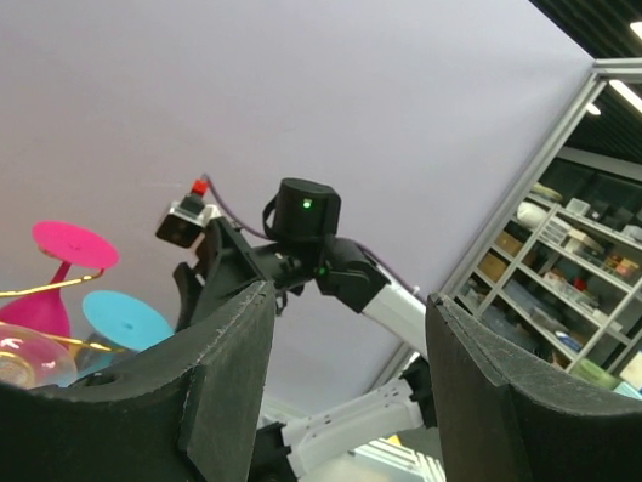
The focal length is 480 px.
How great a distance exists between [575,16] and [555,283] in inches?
92.28

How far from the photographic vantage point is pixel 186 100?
31.11 inches

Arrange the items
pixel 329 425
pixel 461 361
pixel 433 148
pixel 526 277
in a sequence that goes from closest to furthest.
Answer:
pixel 461 361, pixel 329 425, pixel 433 148, pixel 526 277

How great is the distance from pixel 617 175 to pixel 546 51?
455.1 cm

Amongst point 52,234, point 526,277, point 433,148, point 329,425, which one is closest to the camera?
point 52,234

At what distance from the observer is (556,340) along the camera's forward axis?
4.072 metres

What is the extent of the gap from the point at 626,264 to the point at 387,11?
4092 mm

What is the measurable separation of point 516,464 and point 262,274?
412 mm

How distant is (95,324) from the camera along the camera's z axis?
0.355 m

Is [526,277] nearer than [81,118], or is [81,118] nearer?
[81,118]

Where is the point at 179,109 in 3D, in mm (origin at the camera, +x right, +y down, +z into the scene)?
(-234, -217, 793)

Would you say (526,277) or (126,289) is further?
(526,277)

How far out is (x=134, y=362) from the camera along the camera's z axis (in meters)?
0.087

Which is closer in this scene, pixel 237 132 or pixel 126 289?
pixel 237 132

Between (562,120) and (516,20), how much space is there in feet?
0.696

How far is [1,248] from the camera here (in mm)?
831

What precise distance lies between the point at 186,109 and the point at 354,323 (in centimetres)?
52.3

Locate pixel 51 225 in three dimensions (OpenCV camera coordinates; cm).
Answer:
(-24.7, -1.5, 44.6)

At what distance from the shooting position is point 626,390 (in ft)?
11.398

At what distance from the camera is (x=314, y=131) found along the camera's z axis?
2.737 feet

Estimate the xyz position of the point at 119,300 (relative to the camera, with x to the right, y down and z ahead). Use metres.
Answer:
(-0.166, 0.049, 0.401)

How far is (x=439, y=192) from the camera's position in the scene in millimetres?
905

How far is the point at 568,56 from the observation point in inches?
33.69
